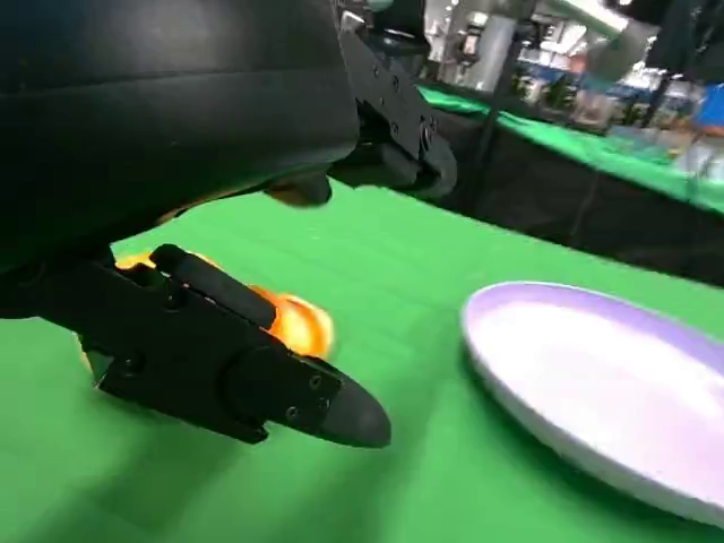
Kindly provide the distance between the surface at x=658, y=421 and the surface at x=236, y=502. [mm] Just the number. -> 234
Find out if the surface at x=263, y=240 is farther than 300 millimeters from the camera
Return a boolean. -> True
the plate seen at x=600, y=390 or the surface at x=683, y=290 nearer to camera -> plate seen at x=600, y=390
